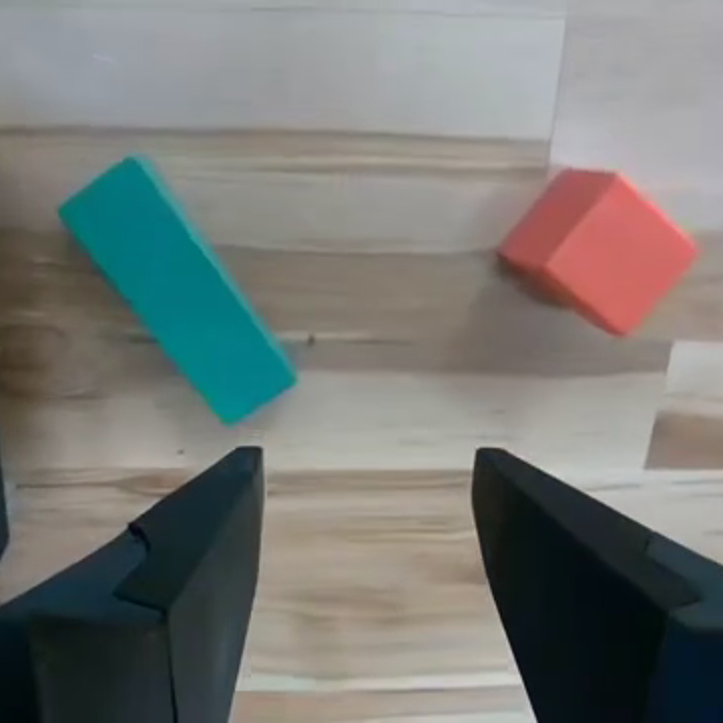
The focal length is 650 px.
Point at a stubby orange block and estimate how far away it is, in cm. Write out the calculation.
Location: (599, 250)
Edges: (540, 199), (660, 297)
Span in pixels = √((660 - 540)² + (297 - 199)²) = 155 px
True span ≈ 4.0 cm
Distance from the camera = focal length × true span / span in pixels = 650 × 4.0 / 155 = 16.8 cm
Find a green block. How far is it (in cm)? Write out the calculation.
Location: (125, 219)
Edges: (96, 179), (260, 407)
Span in pixels = √((260 - 96)² + (407 - 179)²) = 281 px
True span ≈ 7.2 cm
Distance from the camera = focal length × true span / span in pixels = 650 × 7.2 / 281 = 16.7 cm
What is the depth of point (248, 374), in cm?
17.6
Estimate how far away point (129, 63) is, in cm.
16.0
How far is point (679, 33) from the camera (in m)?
0.17
